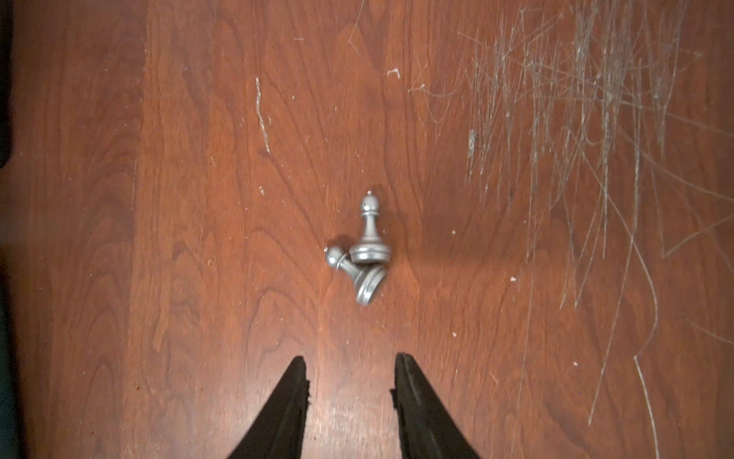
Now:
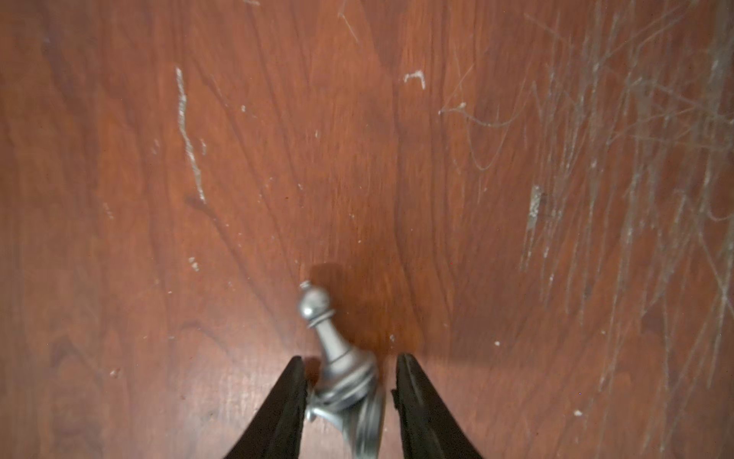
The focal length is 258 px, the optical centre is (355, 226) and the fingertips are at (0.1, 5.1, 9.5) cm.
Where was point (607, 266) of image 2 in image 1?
[523, 177]
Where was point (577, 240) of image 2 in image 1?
[501, 162]
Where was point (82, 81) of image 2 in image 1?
[203, 89]
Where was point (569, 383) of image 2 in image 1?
[504, 257]
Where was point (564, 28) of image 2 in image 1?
[481, 37]
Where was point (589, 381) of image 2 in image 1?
[518, 256]
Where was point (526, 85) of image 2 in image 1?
[461, 71]
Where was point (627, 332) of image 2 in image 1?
[541, 221]
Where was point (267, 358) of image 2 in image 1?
[305, 249]
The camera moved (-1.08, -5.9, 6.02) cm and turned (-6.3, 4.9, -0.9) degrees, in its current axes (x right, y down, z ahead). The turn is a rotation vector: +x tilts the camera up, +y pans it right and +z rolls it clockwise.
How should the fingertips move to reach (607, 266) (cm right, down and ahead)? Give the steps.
Same point in image 1: (523, 177)
Lens distortion: small
Corrected for the turn = (523, 177) rotated by (6.3, -4.9, 0.9) degrees = (498, 153)
Shift in y = 153 - 266 = -113 px
Pixels from centre = 153 - 226 = -73 px
Depth = (focal length · move down - pixels from centre · move ahead) / shift = (258 · (-5.9) - (-73) · 6.02) / (-113) = (-1522.2 - (-439.46)) / (-113) = -1082.74 / (-113) = 9.6 cm
Right of the camera = (x - centre x) · depth / focal length = (607 - 355) · 9.6 / 258 = 9.4 cm
Down from the camera = (y - centre y) · depth / focal length = (266 - 226) · 9.6 / 258 = 1.5 cm
From the fingertips = (right, down, depth) - fingertips = (9.4, 1.5, 9.6) - (0.1, 5.1, 9.5) = (9.3, -3.6, 0.1) cm
Between the fingers? no
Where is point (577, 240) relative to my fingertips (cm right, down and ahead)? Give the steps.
Same point in image 1: (501, 162)
Lens distortion: small
Corrected for the turn = (501, 162) rotated by (6.3, -4.9, 0.9) degrees = (478, 137)
Shift in y = 137 - 240 = -103 px
Pixels from centre = 137 - 226 = -89 px
Depth = (focal length · move down - pixels from centre · move ahead) / shift = (258 · (-5.9) - (-89) · 6.02) / (-103) = (-1522.2 - (-535.78)) / (-103) = -986.42 / (-103) = 9.6 cm
Right of the camera = (x - centre x) · depth / focal length = (577 - 355) · 9.6 / 258 = 8.3 cm
Down from the camera = (y - centre y) · depth / focal length = (240 - 226) · 9.6 / 258 = 0.5 cm
From the fingertips = (right, down, depth) - fingertips = (8.3, 0.5, 9.6) - (0.1, 5.1, 9.5) = (8.2, -4.6, 0.1) cm
Between the fingers? no
